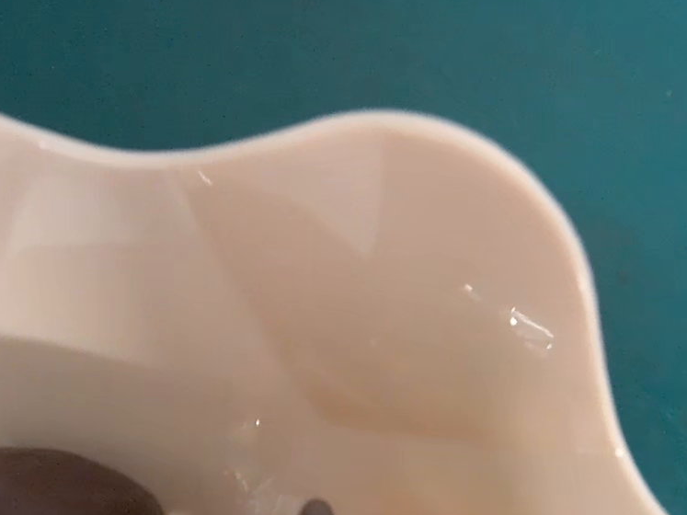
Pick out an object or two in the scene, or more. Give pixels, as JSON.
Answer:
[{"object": "scalloped dish", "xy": [358, 219]}]

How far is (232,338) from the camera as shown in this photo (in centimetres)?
10.7

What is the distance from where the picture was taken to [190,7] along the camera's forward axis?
148 mm

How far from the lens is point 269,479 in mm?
115

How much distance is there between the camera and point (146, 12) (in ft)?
0.48

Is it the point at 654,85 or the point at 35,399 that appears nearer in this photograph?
the point at 35,399

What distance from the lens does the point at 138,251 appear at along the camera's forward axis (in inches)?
3.92

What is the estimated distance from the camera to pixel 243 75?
0.15 meters

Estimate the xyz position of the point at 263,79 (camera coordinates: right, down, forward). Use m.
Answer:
(-0.017, -0.036, 0.146)

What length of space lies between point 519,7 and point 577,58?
0.02 m

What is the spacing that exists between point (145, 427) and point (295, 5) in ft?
0.30

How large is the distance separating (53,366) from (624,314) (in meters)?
0.12

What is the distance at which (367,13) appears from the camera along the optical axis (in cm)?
14.9

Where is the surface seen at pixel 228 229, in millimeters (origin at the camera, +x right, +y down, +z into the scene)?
(-17, -3, 95)

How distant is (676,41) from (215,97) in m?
0.11

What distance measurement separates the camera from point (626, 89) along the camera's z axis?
149 millimetres
